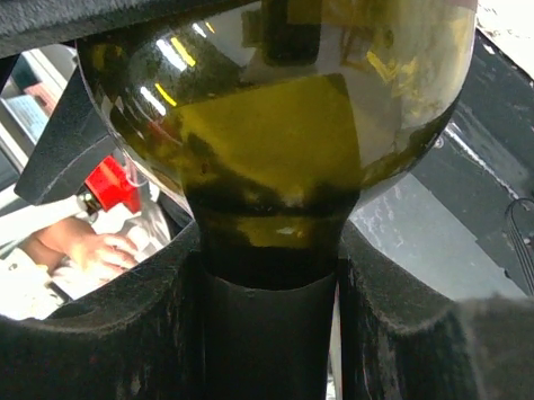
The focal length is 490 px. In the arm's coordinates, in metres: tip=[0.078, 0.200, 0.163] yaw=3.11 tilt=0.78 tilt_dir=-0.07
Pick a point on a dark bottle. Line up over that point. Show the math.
Dark bottle: at (274, 95)
Where the gripper would land: (522, 11)
Error right in the picture ≈ 0.024 m, ignoring height (the point only appears left of the landing spot because of the viewpoint)
Error up in the picture ≈ 0.075 m, ignoring height (the point only appears below the landing spot because of the viewpoint)
Picture right, in the arm's axes = (cos(yaw), sin(yaw)) = (cos(3.11), sin(3.11)) = (-1.000, 0.032)
Picture up, in the arm's axes = (-sin(yaw), cos(yaw)) = (-0.032, -1.000)
Move = error right · picture right + error up · picture up = 0.024 · (-1.000, 0.032) + 0.075 · (-0.032, -1.000) = (-0.026, -0.074) m
New position = tip + move = (0.078, 0.200) + (-0.026, -0.074) = (0.052, 0.126) m
Length of the move = √((-0.026)² + (-0.074)²) = 0.078 m
Already lined up (within 0.02 m)? 0.078 ≥ 0.02, so no
